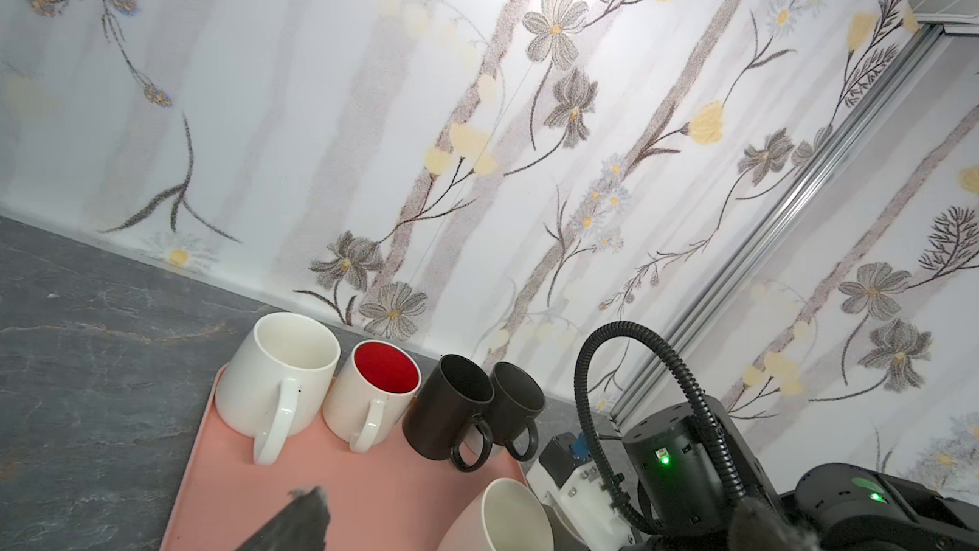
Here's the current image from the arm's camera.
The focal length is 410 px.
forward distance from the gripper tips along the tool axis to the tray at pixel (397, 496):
0.23 m
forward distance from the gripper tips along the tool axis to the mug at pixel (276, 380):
0.23 m
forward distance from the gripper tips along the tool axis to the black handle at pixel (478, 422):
0.31 m
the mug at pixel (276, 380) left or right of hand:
left
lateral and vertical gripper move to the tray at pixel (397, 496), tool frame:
left: 0.13 m / down: 0.30 m
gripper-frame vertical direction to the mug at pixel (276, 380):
down
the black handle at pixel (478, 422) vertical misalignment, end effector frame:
down: 0.27 m
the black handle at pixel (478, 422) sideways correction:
left: 0.05 m
